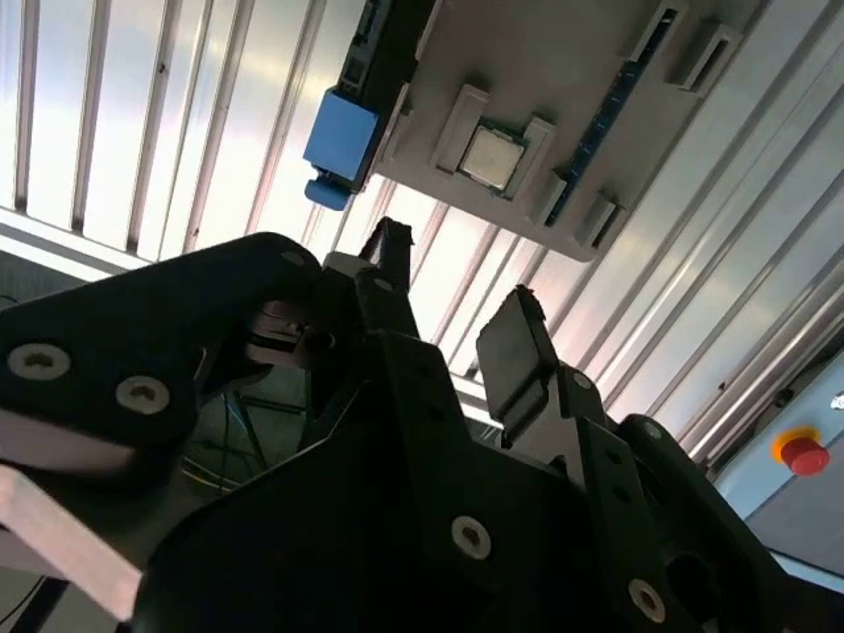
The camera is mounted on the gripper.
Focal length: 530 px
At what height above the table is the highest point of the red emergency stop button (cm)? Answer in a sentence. Measured up from the table, the highest point of the red emergency stop button is at 6.1 cm.
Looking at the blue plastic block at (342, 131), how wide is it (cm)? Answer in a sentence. Width-wise, the blue plastic block at (342, 131) comes in at 2.0 cm.
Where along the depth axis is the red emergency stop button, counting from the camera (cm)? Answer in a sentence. The range from the camera to the red emergency stop button is 39.2 cm.
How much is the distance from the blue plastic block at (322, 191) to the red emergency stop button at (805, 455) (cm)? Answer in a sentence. In the real scene, the blue plastic block at (322, 191) and the red emergency stop button at (805, 455) are separated by 41.2 cm, point to point.
